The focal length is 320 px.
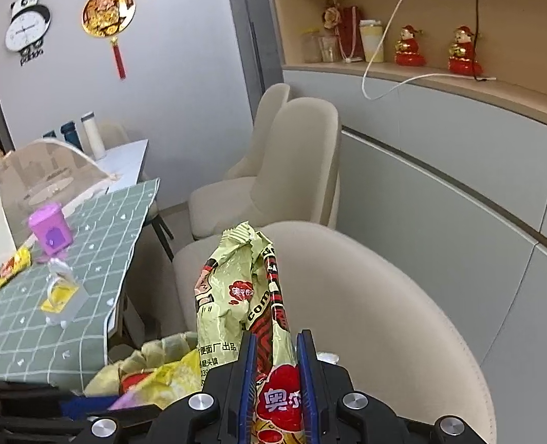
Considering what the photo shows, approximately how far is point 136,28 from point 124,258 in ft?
6.481

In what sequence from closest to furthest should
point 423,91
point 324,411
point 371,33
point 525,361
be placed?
point 324,411 < point 525,361 < point 423,91 < point 371,33

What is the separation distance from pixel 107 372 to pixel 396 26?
1.234 meters

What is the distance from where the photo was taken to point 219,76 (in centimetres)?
206.8

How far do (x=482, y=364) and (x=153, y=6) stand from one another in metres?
2.486

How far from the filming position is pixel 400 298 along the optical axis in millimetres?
204

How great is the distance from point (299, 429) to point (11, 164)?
3.805 ft

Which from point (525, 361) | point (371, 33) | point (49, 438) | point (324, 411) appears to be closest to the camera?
point (324, 411)

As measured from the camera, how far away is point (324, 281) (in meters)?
0.257

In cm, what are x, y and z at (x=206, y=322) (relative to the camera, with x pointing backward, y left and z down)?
(-12.8, 2.9, 4.2)

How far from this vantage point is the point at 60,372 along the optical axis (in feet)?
0.997

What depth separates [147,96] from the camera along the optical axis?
1.979 metres

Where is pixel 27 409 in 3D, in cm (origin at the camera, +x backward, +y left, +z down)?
(-12.5, 15.4, 10.9)

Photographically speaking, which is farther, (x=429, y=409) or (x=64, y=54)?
(x=64, y=54)

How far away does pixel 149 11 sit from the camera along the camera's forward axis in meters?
1.692

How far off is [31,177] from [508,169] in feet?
4.243

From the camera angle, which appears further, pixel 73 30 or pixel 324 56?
pixel 73 30

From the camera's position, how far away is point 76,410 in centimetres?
14.3

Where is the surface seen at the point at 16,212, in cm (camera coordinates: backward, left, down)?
(-82.0, 87.1, -6.5)

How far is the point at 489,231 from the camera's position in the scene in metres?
0.510

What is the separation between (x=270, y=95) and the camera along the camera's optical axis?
4.424ft

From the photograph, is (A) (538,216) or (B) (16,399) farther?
(A) (538,216)

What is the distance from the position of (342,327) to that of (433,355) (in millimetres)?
82
